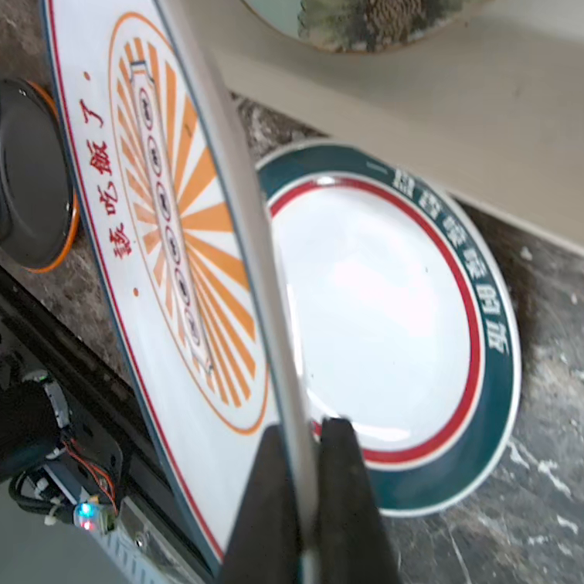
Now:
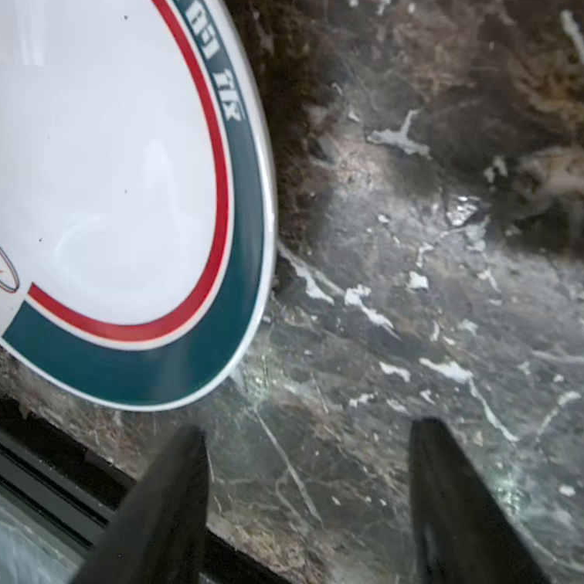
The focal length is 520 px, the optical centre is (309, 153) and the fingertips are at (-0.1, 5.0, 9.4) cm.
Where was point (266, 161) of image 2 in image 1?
[516, 378]
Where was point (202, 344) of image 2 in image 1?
[426, 477]
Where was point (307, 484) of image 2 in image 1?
out of view
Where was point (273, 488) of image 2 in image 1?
out of view
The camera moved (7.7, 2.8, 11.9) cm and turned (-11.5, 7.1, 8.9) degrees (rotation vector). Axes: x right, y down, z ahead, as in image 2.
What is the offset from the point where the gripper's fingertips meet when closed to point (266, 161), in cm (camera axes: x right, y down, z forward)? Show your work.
Match in image 1: (516, 378)
Lens distortion: small
Corrected for the turn = (516, 378) rotated by (11.5, -7.1, -8.9) degrees = (457, 230)
Shift in x = 457 - 266 = 191 px
Pixels from centre = 457 - 309 = 148 px
Depth = (focal length · move right - pixels from centre · move ahead) / shift = (520 · 7.7 - 148 · 11.9) / 191 = (4004 - 1761.2) / 191 = 2242.8 / 191 = 11.7 cm
Right of the camera = (x - centre x) · depth / focal length = (266 - 309) · 11.7 / 520 = -1.0 cm
Down from the camera = (y - centre y) · depth / focal length = (161 - 153) · 11.7 / 520 = 0.2 cm
Offset = (right, down, depth) - fingertips = (-1.0, 0.2, 11.7) - (-0.1, 5.0, 9.4) = (-0.9, -4.8, 2.3) cm
Is that point where the fingertips would close? no
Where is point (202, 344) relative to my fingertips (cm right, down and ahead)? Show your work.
Match in image 1: (426, 477)
Lens distortion: small
Corrected for the turn = (426, 477) rotated by (11.5, -7.1, -8.9) degrees = (388, 327)
Shift in x = 388 - 202 = 186 px
Pixels from centre = 388 - 309 = 79 px
Depth = (focal length · move right - pixels from centre · move ahead) / shift = (520 · 7.7 - 79 · 11.9) / 186 = (4004 - 940.1) / 186 = 3063.9 / 186 = 16.5 cm
Right of the camera ≈ -3.4 cm
Down from the camera ≈ 5.7 cm
Offset = (right, down, depth) - fingertips = (-3.4, 5.7, 16.5) - (-0.1, 5.0, 9.4) = (-3.3, 0.7, 7.1) cm
Is that point where the fingertips would close? no
